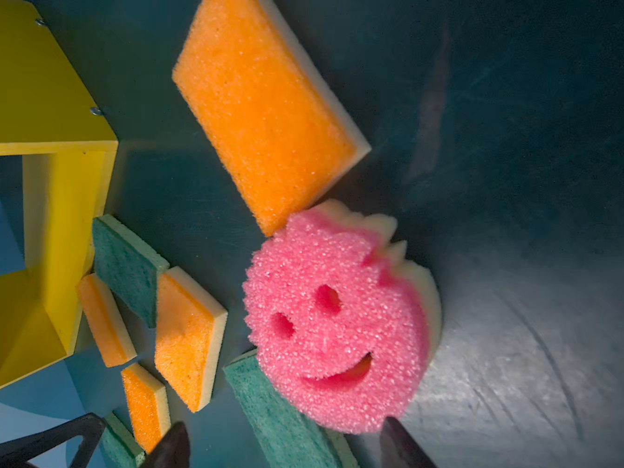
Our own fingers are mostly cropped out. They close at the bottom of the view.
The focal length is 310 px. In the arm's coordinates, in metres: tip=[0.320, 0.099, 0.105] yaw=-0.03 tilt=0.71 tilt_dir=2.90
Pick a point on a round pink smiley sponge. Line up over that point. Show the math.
Round pink smiley sponge: at (342, 304)
Going straight down, the gripper lands at: (362, 342)
Offset right in the image ~ -0.011 m
Offset up in the image ~ 0.014 m
Image right, in the arm's axes = (cos(yaw), sin(yaw)) = (cos(-0.03), sin(-0.03)) = (1.000, -0.030)
Image up, in the arm's axes = (-sin(yaw), cos(yaw)) = (0.030, 1.000)
Move = offset right * image right + offset up * image up = -0.011 * (1.000, -0.030) + 0.014 * (0.030, 1.000) = (-0.011, 0.014) m
Goal = tip + move = (0.320, 0.099) + (-0.011, 0.014) = (0.309, 0.113) m
Length of the move = sqrt((-0.011)**2 + 0.014**2) = 0.018 m
Lined up already (within 0.02 m)? 0.018 < 0.02, so yes
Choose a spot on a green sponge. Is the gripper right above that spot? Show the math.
Green sponge: at (314, 464)
Going straight down, the gripper lands at: (362, 342)
Offset right in the image ~ -0.034 m
Offset up in the image ~ -0.112 m
Image right, in the arm's axes = (cos(yaw), sin(yaw)) = (cos(-0.03), sin(-0.03)) = (1.000, -0.030)
Image up, in the arm's axes = (-sin(yaw), cos(yaw)) = (0.030, 1.000)
Move = offset right * image right + offset up * image up = -0.034 * (1.000, -0.030) + (-0.112) * (0.030, 1.000) = (-0.037, -0.111) m
Goal = tip + move = (0.320, 0.099) + (-0.037, -0.111) = (0.283, -0.012) m
Length of the move = sqrt((-0.037)**2 + (-0.111)**2) = 0.117 m
Lined up (within 0.02 m)? 0.117 >= 0.02, so no
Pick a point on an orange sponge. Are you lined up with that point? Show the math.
Orange sponge: at (146, 393)
Going straight down, the gripper lands at: (362, 342)
Offset right in the image ~ -0.268 m
Offset up in the image ~ -0.188 m
Image right, in the arm's axes = (cos(yaw), sin(yaw)) = (cos(-0.03), sin(-0.03)) = (1.000, -0.030)
Image up, in the arm's axes = (-sin(yaw), cos(yaw)) = (0.030, 1.000)
Move = offset right * image right + offset up * image up = -0.268 * (1.000, -0.030) + (-0.188) * (0.030, 1.000) = (-0.274, -0.180) m
Goal = tip + move = (0.320, 0.099) + (-0.274, -0.180) = (0.046, -0.081) m
Length of the move = sqrt((-0.274)**2 + (-0.180)**2) = 0.328 m
Lined up (within 0.02 m)? 0.328 >= 0.02, so no
